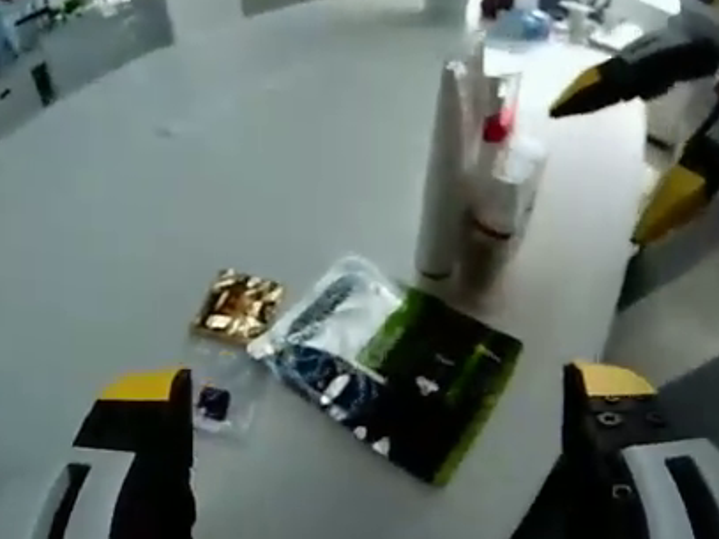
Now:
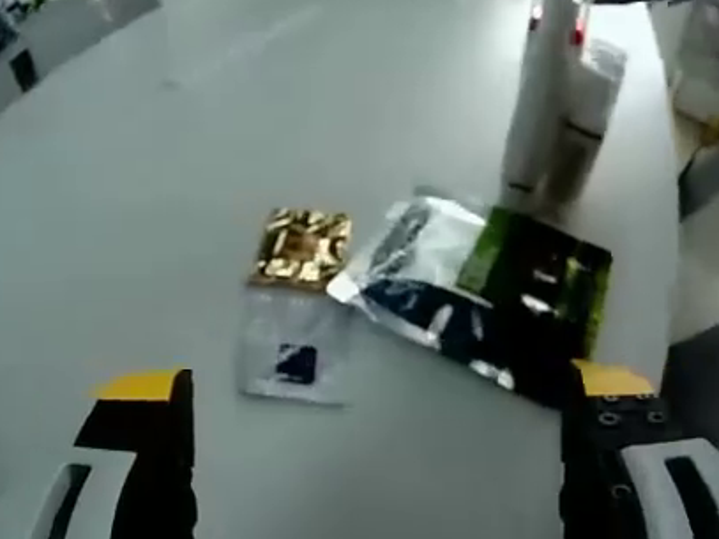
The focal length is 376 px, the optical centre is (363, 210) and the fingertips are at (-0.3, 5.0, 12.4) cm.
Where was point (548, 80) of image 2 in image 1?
[444, 182]
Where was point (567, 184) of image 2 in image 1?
[482, 275]
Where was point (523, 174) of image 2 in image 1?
[430, 263]
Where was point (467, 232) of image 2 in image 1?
[379, 310]
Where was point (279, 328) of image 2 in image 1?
[207, 374]
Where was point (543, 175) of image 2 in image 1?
[456, 265]
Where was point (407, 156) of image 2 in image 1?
[347, 231]
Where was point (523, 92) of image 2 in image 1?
[426, 188]
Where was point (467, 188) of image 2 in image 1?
[393, 268]
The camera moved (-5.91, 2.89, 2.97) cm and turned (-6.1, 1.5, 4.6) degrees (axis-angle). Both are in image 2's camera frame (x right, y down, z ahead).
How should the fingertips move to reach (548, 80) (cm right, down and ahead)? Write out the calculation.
In image 1: (444, 182)
Lens distortion: too large to triangulate
Estimated depth ≈ 16.7 cm
Right of the camera ≈ 9.5 cm
Down from the camera ≈ -6.7 cm
Offset = (right, down, depth) - fingertips = (9.5, -6.7, 16.7) - (-0.3, 5.0, 12.4) = (9.8, -11.7, 4.3) cm
Between the fingers? no
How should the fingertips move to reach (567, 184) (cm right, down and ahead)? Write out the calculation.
In image 1: (482, 275)
Lens distortion: too large to triangulate
Estimated depth ≈ 21.6 cm
Right of the camera ≈ 13.2 cm
Down from the camera ≈ -1.7 cm
Offset = (right, down, depth) - fingertips = (13.2, -1.7, 21.6) - (-0.3, 5.0, 12.4) = (13.5, -6.7, 9.2) cm
Between the fingers? no
